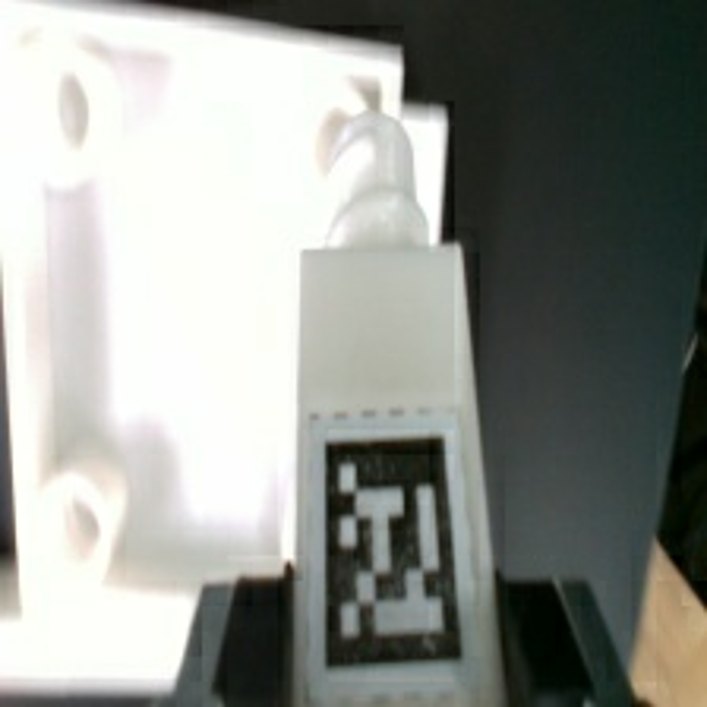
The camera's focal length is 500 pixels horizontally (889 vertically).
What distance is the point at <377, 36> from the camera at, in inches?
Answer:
9.2 in
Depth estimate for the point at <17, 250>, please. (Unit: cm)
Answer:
22.5 cm
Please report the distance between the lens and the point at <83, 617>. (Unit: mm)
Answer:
245 mm
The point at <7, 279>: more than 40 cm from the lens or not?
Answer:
No
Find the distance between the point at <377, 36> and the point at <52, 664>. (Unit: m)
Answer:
0.233 m
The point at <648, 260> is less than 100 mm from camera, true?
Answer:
No
